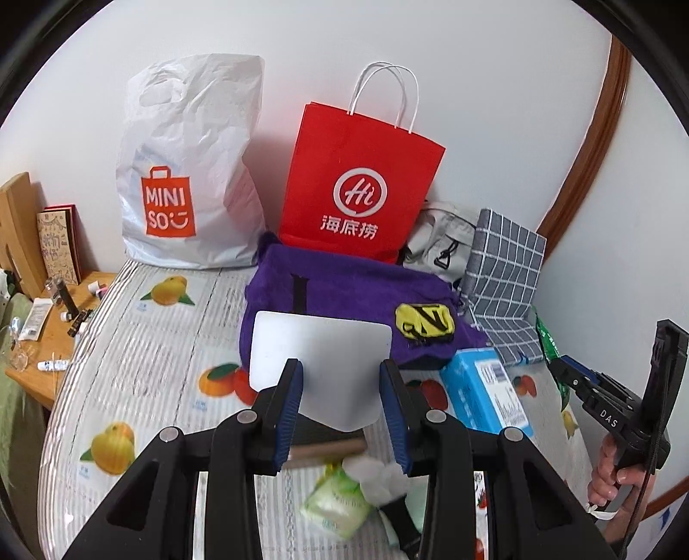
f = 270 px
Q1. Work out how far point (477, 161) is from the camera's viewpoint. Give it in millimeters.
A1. 471mm

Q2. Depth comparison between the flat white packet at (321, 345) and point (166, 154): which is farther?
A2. point (166, 154)

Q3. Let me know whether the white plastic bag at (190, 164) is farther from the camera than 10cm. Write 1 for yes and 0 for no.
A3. 1

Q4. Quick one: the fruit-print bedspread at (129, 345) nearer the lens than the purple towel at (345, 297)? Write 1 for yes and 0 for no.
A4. 1

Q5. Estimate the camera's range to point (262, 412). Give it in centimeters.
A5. 8cm

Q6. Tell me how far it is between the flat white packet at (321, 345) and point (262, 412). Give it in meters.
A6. 0.05m

